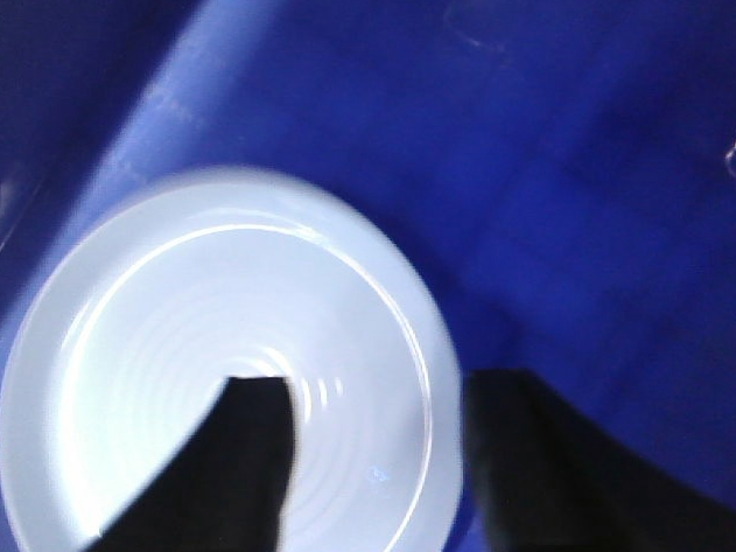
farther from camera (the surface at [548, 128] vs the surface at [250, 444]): the surface at [548, 128]
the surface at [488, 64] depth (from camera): 23.8cm
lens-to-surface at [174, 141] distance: 25.2cm
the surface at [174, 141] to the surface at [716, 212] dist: 22.2cm
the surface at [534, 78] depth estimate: 23.4cm
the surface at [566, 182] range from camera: 22.9cm
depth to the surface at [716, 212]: 22.0cm
